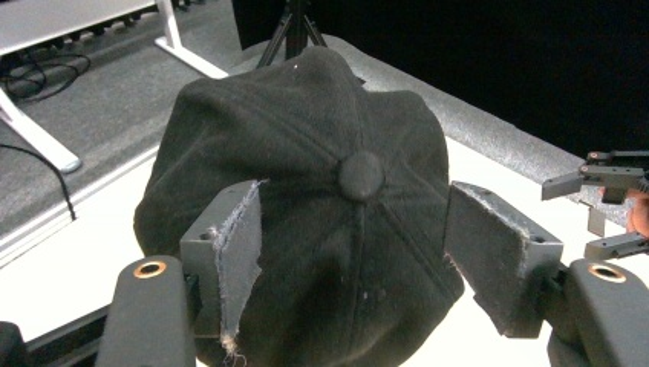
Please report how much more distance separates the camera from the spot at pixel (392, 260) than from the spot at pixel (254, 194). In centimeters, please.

Roughly 4.3 centimetres

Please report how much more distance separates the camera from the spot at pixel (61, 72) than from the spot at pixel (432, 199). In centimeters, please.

Roughly 140.4 centimetres

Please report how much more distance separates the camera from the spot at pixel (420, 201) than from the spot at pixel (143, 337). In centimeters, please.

Roughly 8.9 centimetres

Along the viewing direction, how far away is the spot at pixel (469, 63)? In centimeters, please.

Roughly 139.9 centimetres

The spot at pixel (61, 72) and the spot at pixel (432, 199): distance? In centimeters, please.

Roughly 197.1 centimetres

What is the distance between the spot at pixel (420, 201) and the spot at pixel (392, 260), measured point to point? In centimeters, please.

Roughly 2.7 centimetres

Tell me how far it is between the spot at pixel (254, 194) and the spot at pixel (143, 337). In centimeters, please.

Roughly 5.0 centimetres

